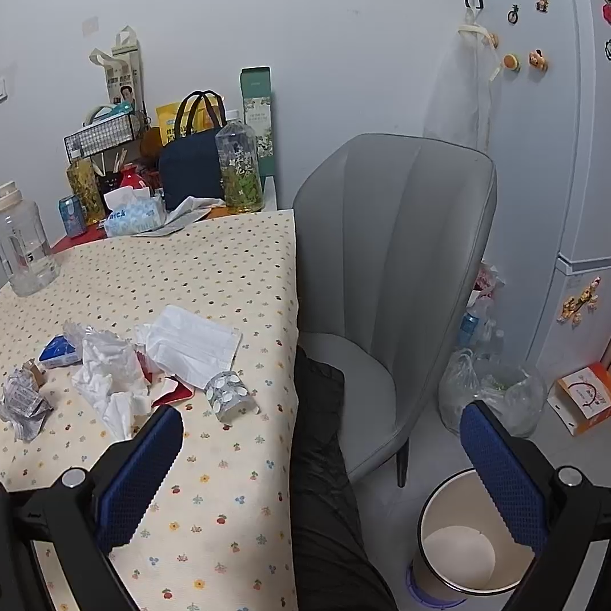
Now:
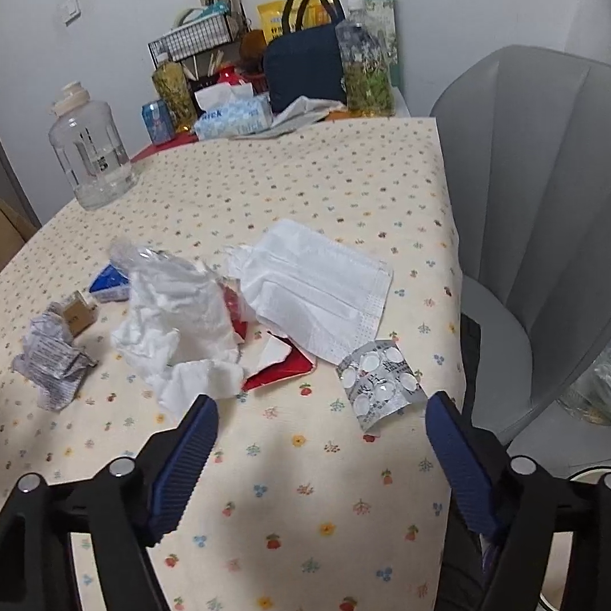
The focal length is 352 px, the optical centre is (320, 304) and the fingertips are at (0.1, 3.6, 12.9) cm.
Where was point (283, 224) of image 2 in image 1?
[170, 308]
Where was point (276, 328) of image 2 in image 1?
[168, 371]
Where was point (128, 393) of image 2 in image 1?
[79, 423]
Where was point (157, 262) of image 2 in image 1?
[97, 334]
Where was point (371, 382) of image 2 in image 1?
[220, 393]
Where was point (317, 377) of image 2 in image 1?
[195, 399]
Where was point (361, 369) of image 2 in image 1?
[215, 387]
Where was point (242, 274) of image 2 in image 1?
[146, 341]
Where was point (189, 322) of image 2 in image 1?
[117, 371]
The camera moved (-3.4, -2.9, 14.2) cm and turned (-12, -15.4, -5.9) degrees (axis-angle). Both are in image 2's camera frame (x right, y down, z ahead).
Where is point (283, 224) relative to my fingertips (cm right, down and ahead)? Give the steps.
Same point in image 1: (170, 308)
Lens distortion: small
Corrected for the turn = (170, 308) rotated by (12, 15.4, 5.9) degrees = (275, 225)
Parallax in x = 275 - 283 = -8 px, too small to triangulate
Depth by eye ≈ 25.5 cm
Right of the camera = (x - centre x) · depth / focal length = (283 - 320) · 25.5 / 352 = -2.7 cm
Down from the camera = (y - centre y) · depth / focal length = (224 - 304) · 25.5 / 352 = -5.8 cm
Offset = (right, down, depth) - fingertips = (-2.7, -5.8, 25.5) - (0.1, 3.6, 12.9) = (-2.8, -9.4, 12.6) cm
Would the fingertips close on that exact spot? no
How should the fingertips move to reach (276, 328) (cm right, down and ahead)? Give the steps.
Same point in image 1: (168, 371)
Lens distortion: too large to triangulate
Depth by eye ≈ 19.5 cm
Right of the camera = (x - centre x) · depth / focal length = (276 - 320) · 19.5 / 352 = -2.4 cm
Down from the camera = (y - centre y) · depth / focal length = (328 - 304) · 19.5 / 352 = 1.3 cm
Offset = (right, down, depth) - fingertips = (-2.4, 1.3, 19.5) - (0.1, 3.6, 12.9) = (-2.5, -2.3, 6.6) cm
Would the fingertips close on that exact spot? no
